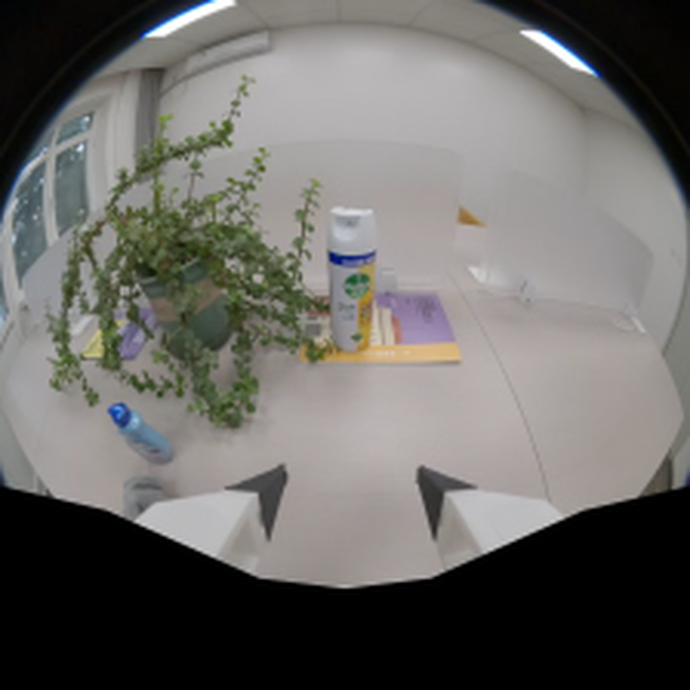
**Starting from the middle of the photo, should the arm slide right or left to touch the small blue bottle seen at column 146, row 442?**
left

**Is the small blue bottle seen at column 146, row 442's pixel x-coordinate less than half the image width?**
yes

